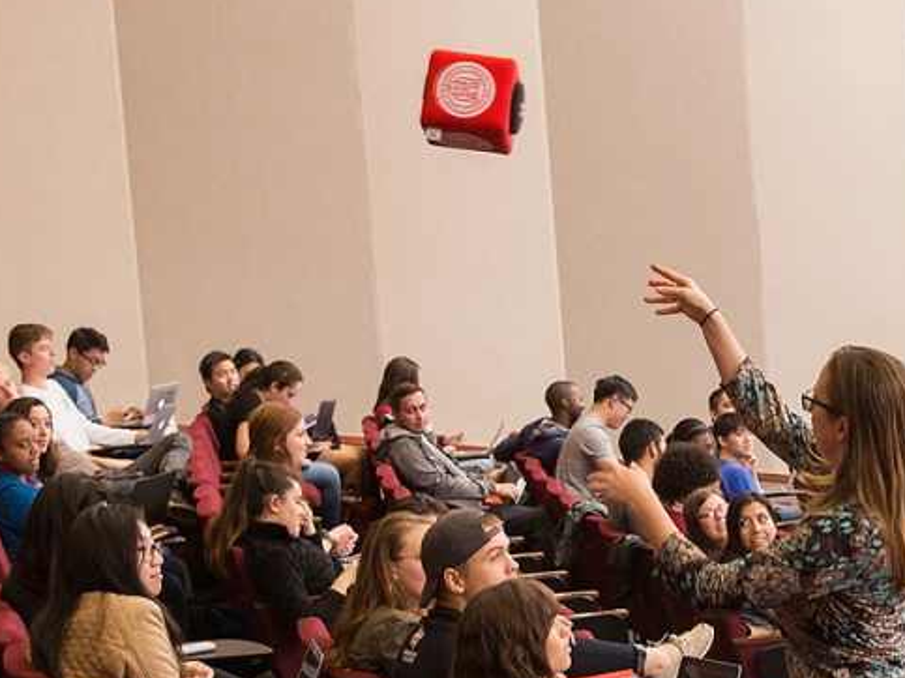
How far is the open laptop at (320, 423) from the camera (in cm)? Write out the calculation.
Edges: (322, 400), (322, 441)
Real span ≈ 17.1 cm
Apparent span = 441 - 400 = 41 px
Focal length ≈ 1400 px
Distance = focal length * real span / apparent span = 1400 * 17.1 / 41 = 583.9 cm
